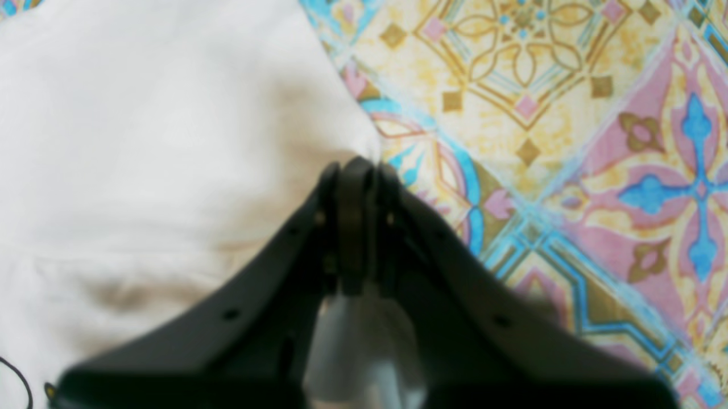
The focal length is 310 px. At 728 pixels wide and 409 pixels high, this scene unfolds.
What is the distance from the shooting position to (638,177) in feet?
0.378

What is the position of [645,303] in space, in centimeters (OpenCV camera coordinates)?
(10.7, 3.7, 11.7)

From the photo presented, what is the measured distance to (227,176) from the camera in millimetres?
124

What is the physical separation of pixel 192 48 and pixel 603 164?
0.164m

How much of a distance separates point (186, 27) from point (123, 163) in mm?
60

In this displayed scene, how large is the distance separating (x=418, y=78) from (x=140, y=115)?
0.111 m

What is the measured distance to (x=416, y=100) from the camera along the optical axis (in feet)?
0.387

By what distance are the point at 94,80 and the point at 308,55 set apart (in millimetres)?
88

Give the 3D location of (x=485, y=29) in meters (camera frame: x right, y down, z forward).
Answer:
(0.045, -0.066, 0.116)

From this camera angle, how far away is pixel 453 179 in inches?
4.67

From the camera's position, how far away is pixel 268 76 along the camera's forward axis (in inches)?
4.77

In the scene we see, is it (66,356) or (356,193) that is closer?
(356,193)

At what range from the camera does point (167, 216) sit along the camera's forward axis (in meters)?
0.122

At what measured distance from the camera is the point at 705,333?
4.58 inches

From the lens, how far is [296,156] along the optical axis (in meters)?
0.123

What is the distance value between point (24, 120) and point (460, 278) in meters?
0.179

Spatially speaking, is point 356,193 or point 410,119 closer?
point 356,193

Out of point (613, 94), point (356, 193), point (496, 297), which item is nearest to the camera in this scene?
point (496, 297)

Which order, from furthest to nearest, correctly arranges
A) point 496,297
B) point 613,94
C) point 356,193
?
point 613,94 → point 356,193 → point 496,297

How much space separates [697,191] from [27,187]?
26.5 centimetres

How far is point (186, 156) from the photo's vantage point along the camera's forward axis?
12.4 cm

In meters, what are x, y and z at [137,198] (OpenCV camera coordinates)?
(-0.091, -0.003, 0.124)
